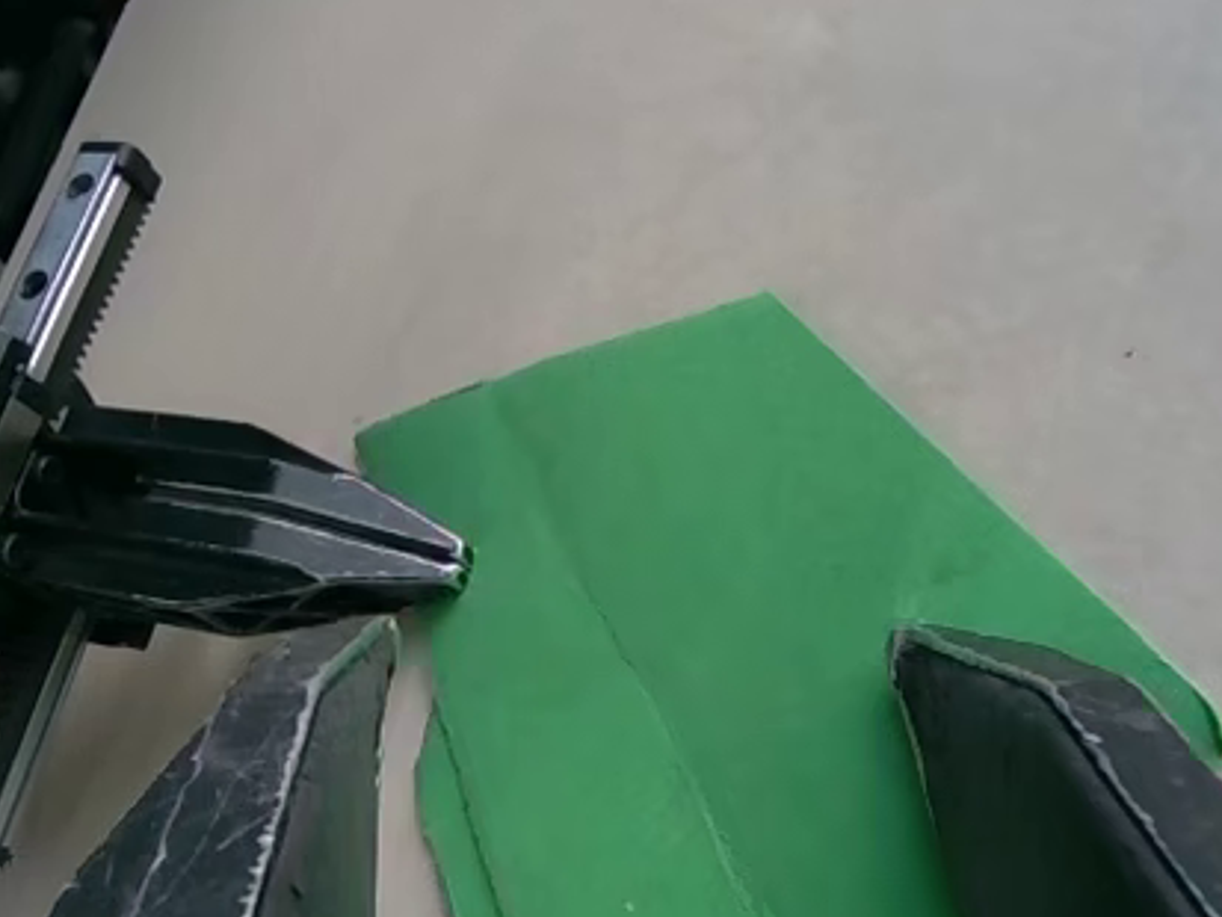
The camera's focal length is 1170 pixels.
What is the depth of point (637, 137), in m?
0.199
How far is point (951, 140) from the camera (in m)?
0.144
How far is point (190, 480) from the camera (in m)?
0.178
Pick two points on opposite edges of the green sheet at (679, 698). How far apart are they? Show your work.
True size: about 7.7 cm
Edges: (453, 915), (936, 453)
Apparent size = sqrt((936 - 453)^2 + (915 - 453)^2) = 668 px
